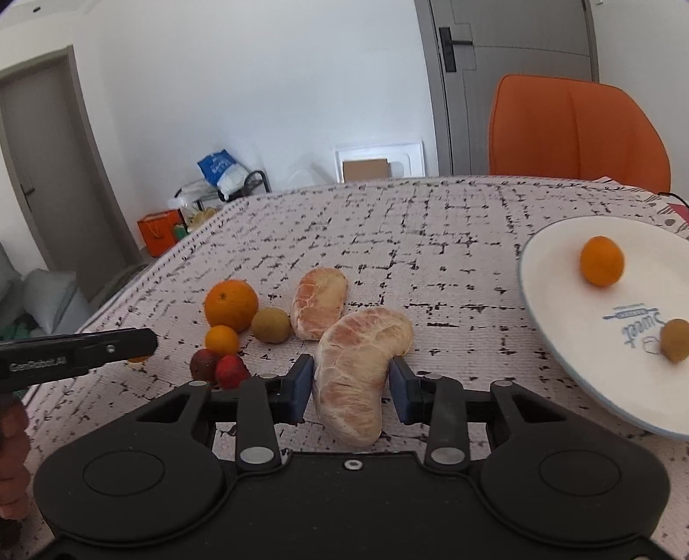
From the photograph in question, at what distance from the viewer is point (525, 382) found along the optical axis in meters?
0.153

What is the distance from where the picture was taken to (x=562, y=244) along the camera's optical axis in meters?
0.202

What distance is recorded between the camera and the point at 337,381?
0.397 ft

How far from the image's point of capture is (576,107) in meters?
0.517

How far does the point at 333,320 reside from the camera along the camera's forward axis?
0.223 meters

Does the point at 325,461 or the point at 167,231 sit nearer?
the point at 325,461

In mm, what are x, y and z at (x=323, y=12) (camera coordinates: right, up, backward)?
(-114, 1343, -1223)

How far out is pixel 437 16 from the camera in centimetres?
109.6

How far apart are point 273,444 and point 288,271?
239mm

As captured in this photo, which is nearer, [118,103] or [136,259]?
[118,103]

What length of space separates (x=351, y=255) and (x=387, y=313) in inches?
5.57

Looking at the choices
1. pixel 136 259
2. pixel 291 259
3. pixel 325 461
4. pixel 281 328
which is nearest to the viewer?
pixel 325 461

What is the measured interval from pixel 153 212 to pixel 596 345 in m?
2.798

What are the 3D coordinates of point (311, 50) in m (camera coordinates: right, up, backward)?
(-0.177, 1.182, -1.369)

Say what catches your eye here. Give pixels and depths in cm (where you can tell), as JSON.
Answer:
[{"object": "plate", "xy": [557, 301], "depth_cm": 17.9}, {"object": "brownish fruit", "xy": [677, 339]}, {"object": "peeled pomelo wedge", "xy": [360, 371], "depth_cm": 12.4}]

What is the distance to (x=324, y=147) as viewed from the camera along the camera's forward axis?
1677 mm

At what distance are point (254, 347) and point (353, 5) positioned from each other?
1.684m

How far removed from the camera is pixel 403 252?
0.280m
